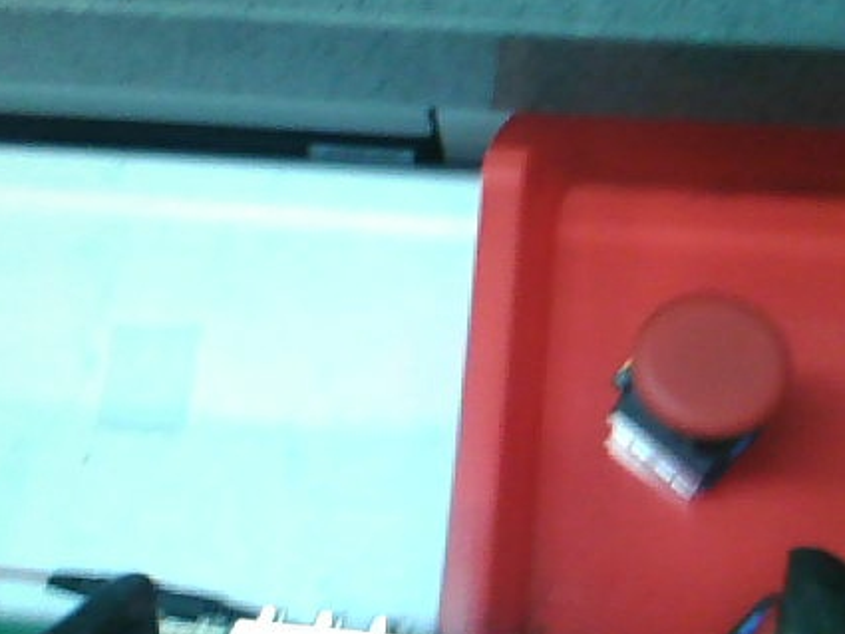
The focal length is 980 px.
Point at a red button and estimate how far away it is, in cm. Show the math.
Location: (712, 358)
Edge pixels: (633, 366), (788, 366)
Size in the image = 788 - 633 = 155 px
True size ≈ 3.7 cm
Distance = focal length · true size / size in the image = 980 · 3.7 / 155 = 23.4 cm
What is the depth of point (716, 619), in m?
0.293
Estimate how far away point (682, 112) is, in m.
0.277
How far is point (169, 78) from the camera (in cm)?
29.3
